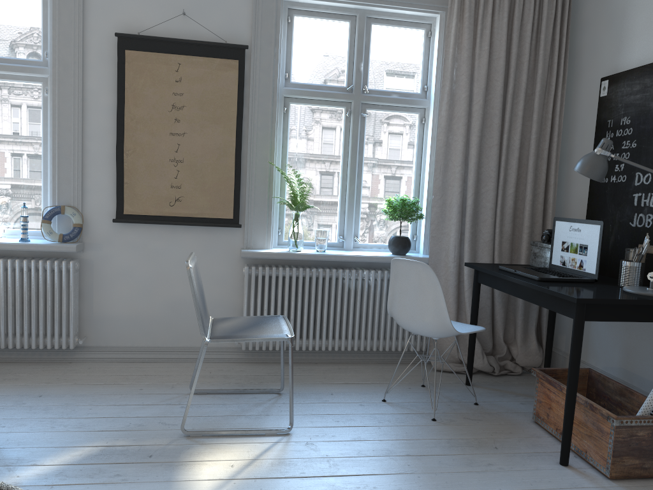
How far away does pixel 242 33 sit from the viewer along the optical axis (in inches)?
139

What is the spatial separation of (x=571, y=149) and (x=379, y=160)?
1.27m

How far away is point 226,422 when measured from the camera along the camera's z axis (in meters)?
2.76

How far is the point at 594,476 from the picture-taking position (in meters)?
2.41

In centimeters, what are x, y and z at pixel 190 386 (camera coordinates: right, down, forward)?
(-75, 72, 310)

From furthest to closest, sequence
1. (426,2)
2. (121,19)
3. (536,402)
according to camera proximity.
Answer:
(426,2) > (121,19) > (536,402)

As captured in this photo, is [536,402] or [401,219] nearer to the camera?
[536,402]

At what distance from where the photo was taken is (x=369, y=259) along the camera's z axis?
144 inches

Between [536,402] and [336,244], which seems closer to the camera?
[536,402]

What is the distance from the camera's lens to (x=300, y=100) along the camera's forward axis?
374 cm

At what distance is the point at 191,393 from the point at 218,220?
1350 millimetres

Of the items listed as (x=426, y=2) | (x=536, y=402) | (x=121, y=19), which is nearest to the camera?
(x=536, y=402)

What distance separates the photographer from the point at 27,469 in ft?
7.26

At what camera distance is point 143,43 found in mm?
3407

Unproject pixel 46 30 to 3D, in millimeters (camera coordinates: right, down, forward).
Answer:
(-1703, -1366, 3444)

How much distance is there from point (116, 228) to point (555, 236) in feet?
8.67

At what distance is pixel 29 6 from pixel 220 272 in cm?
198

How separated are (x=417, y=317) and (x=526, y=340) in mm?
1158

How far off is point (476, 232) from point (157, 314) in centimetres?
213

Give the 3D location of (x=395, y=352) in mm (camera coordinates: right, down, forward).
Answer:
(476, 674, 3926)

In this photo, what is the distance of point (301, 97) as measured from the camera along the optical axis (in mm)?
3730

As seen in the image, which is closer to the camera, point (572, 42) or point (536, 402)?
point (536, 402)

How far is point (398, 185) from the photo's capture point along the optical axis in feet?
12.9
